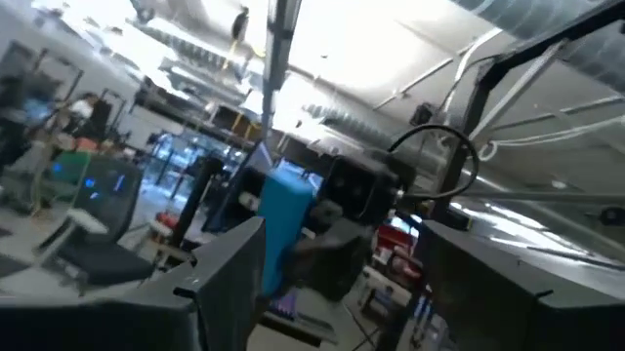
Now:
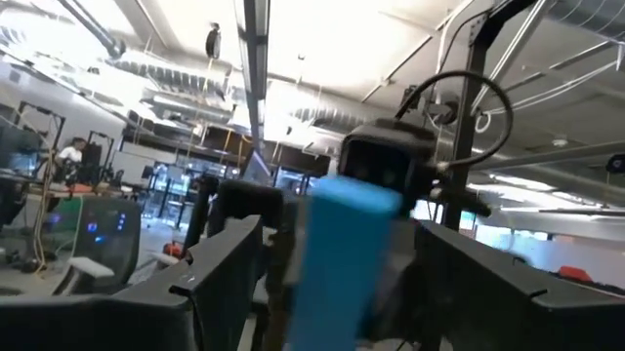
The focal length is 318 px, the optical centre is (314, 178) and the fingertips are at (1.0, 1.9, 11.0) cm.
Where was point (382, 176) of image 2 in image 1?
[352, 189]
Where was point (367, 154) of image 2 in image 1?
[346, 171]
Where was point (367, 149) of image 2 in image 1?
[347, 168]
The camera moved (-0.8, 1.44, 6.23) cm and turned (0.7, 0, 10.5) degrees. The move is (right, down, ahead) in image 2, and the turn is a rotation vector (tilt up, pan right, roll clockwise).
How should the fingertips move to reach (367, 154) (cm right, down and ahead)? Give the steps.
Same point in image 1: (346, 171)
Lens distortion: small
Without the rotation = (346, 171) rotated by (-0.7, 0, -10.5) degrees = (345, 169)
Shift in x = 345 - 367 = -22 px
Pixels from centre = 345 - 314 = 31 px
Depth = (focal length * move right - pixels from centre * move ahead) / shift = (318 * (-0.8) - 31 * 6.23) / (-22) = (-254.4 - 193.13) / (-22) = -447.53 / (-22) = 20.3 cm
Right of the camera = (x - centre x) * depth / focal length = (367 - 314) * 20.3 / 318 = 3.4 cm
Down from the camera = (y - centre y) * depth / focal length = (154 - 178) * 20.3 / 318 = -1.5 cm
From the fingertips = (right, down, depth) - fingertips = (3.4, -1.5, 20.3) - (1.0, 1.9, 11.0) = (2.4, -3.4, 9.3) cm
If I closed now, would that point be between the fingertips? no
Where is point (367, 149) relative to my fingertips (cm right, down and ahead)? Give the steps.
Same point in image 1: (347, 168)
Lens distortion: small
Without the rotation = (347, 168) rotated by (-0.7, 0, -10.5) degrees = (345, 166)
Shift in x = 345 - 367 = -22 px
Pixels from centre = 345 - 314 = 31 px
Depth = (focal length * move right - pixels from centre * move ahead) / shift = (318 * (-0.8) - 31 * 6.23) / (-22) = (-254.4 - 193.13) / (-22) = -447.53 / (-22) = 20.3 cm
Right of the camera = (x - centre x) * depth / focal length = (367 - 314) * 20.3 / 318 = 3.4 cm
Down from the camera = (y - centre y) * depth / focal length = (149 - 178) * 20.3 / 318 = -1.9 cm
From the fingertips = (right, down, depth) - fingertips = (3.4, -1.9, 20.3) - (1.0, 1.9, 11.0) = (2.4, -3.8, 9.3) cm
If I closed now, would that point be between the fingertips? no
